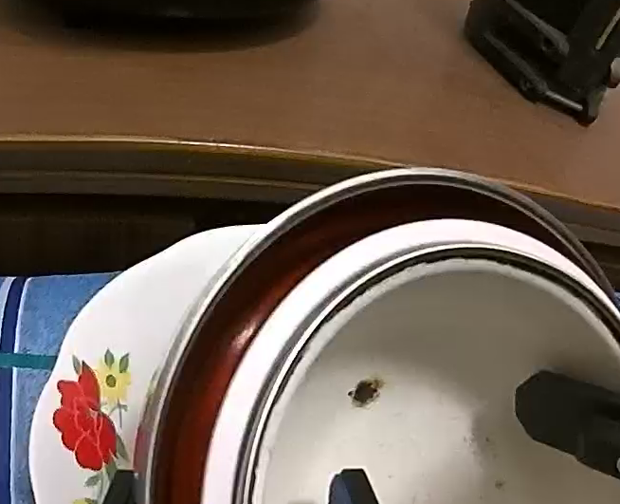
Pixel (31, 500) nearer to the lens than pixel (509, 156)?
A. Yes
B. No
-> A
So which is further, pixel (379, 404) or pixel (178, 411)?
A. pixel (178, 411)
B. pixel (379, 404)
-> B
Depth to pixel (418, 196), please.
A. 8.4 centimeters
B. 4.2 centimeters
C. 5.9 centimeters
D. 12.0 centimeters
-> D
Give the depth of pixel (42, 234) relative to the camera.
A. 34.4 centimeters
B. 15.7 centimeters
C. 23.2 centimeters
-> C
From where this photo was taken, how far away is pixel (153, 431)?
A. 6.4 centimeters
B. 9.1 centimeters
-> B
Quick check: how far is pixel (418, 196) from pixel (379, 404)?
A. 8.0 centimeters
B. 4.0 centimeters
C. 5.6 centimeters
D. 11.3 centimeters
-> C
